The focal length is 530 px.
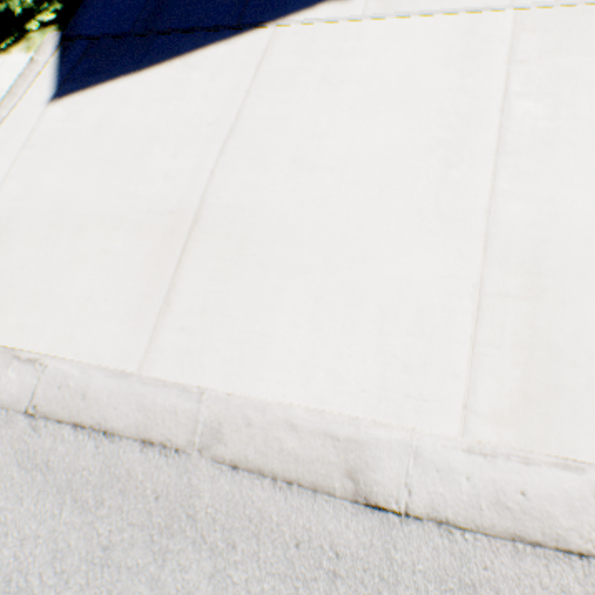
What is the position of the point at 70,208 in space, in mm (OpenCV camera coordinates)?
(-1785, -757, 4609)

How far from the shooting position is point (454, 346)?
294 centimetres

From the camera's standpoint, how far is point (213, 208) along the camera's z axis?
158 inches

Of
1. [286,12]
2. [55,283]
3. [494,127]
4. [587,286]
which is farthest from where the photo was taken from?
[286,12]

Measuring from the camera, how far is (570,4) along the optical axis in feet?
11.4

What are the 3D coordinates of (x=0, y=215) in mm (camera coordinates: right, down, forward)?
(-2445, -742, 4922)

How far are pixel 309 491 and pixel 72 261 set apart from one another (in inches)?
102

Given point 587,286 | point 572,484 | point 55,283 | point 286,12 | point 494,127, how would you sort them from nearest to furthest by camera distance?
point 572,484, point 587,286, point 494,127, point 55,283, point 286,12

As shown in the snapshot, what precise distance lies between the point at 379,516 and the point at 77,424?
2067mm

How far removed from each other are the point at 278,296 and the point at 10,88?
3.97 m

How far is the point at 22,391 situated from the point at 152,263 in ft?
3.89

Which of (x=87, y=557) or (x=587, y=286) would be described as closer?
(x=587, y=286)

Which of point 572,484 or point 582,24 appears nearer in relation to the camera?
point 572,484

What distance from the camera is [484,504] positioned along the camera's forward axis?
8.68ft

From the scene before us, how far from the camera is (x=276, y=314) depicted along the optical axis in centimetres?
349

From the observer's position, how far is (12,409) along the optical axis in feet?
13.4

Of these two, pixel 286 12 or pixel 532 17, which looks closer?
pixel 532 17

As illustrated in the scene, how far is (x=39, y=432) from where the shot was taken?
3913 mm

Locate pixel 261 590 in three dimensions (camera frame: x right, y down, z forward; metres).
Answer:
(-0.14, 1.45, 2.97)

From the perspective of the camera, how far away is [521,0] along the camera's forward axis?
3.68m

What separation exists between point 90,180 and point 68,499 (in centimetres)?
241

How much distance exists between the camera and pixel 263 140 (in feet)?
13.4

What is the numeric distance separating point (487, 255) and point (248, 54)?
2.94m
